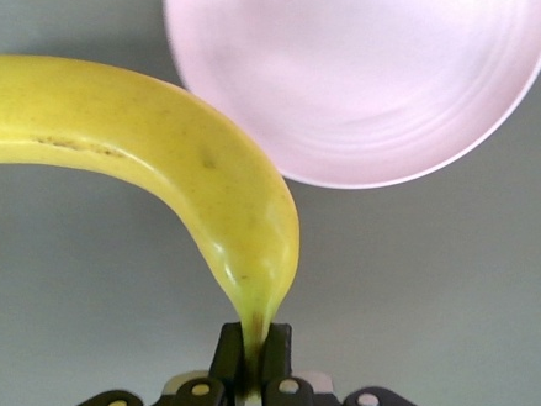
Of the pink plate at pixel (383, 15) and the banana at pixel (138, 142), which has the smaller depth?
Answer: banana
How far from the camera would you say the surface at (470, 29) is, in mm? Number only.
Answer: 247
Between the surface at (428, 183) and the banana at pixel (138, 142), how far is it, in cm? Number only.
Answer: 21.6
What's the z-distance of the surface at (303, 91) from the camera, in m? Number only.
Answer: 0.275
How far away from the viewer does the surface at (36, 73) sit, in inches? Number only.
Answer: 6.1
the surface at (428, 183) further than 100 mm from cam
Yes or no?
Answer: yes
